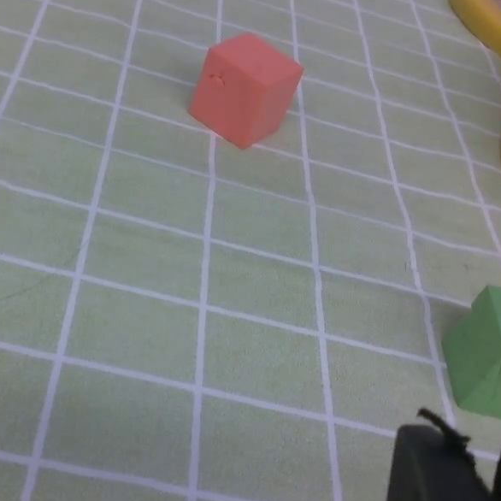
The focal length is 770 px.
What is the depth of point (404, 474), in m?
0.107
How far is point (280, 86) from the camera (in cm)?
36.0
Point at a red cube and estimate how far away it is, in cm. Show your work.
Position in the image: (248, 83)
Opposite edges: (215, 132), (271, 46)
Size in pixels = √((271 − 215)² + (132 − 46)²) = 103 px
Real size ≈ 4.8 cm
Distance from the camera = focal length × real size ÷ size in pixels = 770 × 4.8 ÷ 103 = 35.9 cm
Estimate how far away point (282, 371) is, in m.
0.280
